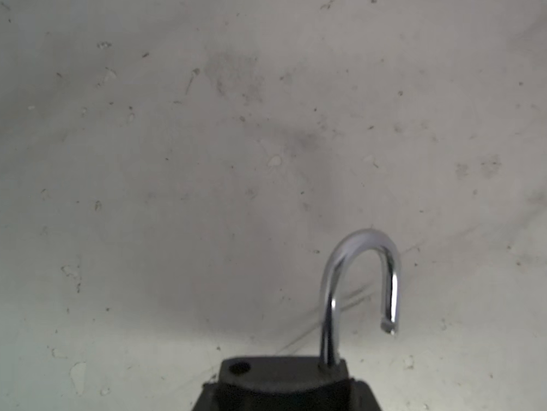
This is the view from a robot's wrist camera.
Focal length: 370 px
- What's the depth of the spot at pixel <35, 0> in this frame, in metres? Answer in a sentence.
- The range from the camera to the spot at pixel <35, 0> is 0.142 m.
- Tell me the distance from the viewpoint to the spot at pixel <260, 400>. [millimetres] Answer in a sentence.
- The spot at pixel <260, 400> lies at roughly 85 mm from the camera.
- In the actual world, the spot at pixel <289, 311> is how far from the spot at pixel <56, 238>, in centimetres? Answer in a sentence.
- The spot at pixel <289, 311> and the spot at pixel <56, 238> are 9.2 cm apart.
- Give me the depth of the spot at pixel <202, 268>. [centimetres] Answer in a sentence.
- The camera is separated from the spot at pixel <202, 268> by 13.9 cm.
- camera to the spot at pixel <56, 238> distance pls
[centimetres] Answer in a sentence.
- From the lens, the spot at pixel <56, 238> is about 14.4 cm away.
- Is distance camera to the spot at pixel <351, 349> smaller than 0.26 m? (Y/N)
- Y
